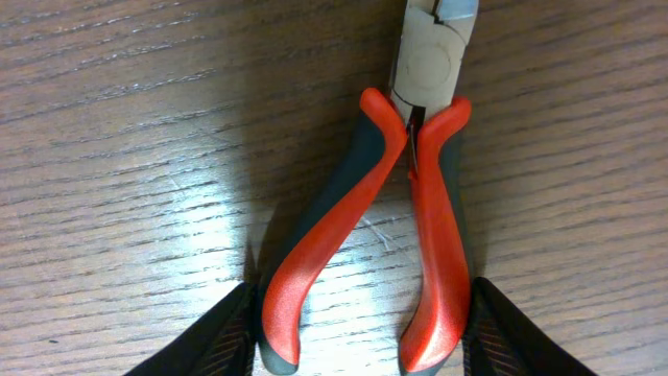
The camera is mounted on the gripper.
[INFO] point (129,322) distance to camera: 0.103 meters
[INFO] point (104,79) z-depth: 0.073 meters
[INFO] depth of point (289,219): 0.089 meters
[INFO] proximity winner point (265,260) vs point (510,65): Point (510,65)
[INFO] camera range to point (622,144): 0.081 meters
